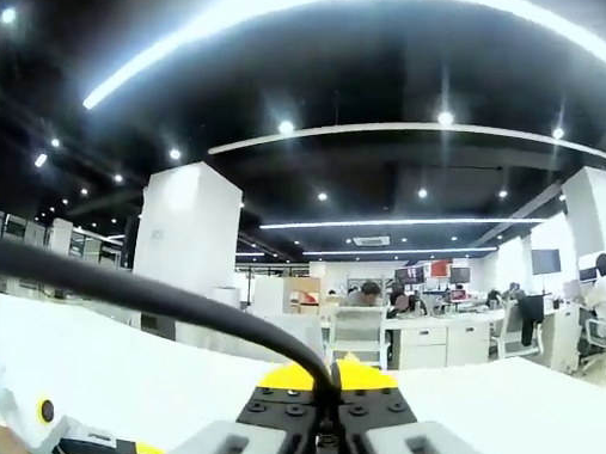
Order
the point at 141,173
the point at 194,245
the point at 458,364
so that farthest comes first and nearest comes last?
the point at 141,173 → the point at 194,245 → the point at 458,364

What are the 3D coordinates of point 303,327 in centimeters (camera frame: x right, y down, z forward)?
(-0.5, 42.2, 99.9)

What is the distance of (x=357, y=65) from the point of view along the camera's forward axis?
1868mm

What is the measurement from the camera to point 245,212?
4874 mm

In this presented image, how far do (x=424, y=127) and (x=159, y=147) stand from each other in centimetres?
332.2

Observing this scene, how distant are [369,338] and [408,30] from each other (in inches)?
99.31

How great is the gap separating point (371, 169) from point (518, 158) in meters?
2.276

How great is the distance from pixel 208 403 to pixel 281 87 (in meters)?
2.491

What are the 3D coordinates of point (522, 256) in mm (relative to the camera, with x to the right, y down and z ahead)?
(4896, 604, 4033)

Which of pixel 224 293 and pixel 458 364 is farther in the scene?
pixel 224 293

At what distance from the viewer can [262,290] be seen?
2.216m

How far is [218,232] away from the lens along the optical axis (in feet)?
9.961

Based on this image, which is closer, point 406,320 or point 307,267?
point 406,320

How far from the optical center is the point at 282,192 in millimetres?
4337

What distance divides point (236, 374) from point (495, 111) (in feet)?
10.137

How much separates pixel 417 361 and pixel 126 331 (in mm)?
1996

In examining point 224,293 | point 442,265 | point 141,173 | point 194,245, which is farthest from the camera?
point 442,265

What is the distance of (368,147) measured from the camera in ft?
9.991

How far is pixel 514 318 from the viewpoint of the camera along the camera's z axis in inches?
54.51

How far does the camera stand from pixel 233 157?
3.412 metres

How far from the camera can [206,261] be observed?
2.785m

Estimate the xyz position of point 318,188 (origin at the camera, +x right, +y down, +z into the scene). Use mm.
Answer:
(250, -638, 4108)

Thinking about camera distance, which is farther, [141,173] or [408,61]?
[141,173]
